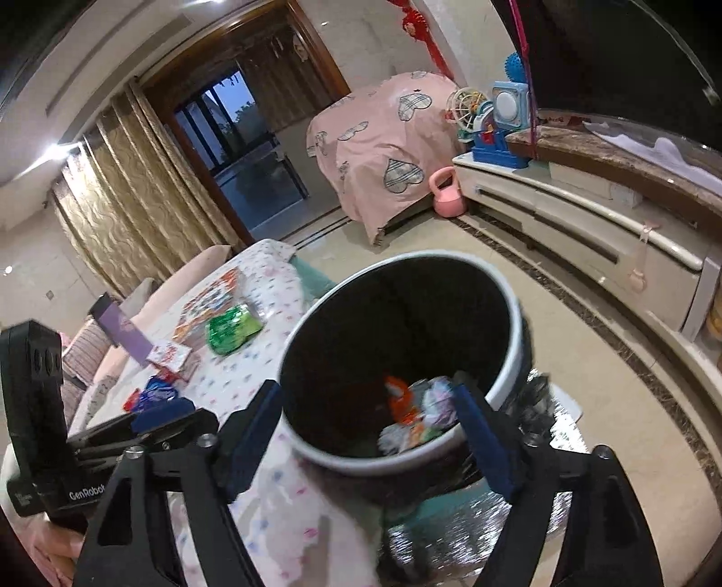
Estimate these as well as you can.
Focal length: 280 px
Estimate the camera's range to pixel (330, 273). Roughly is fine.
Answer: 1.5 m
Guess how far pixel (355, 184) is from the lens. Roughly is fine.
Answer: 1.3 m
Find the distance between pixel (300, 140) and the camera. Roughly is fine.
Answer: 3.0 m
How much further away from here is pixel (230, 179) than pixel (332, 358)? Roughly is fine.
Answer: 2.8 m
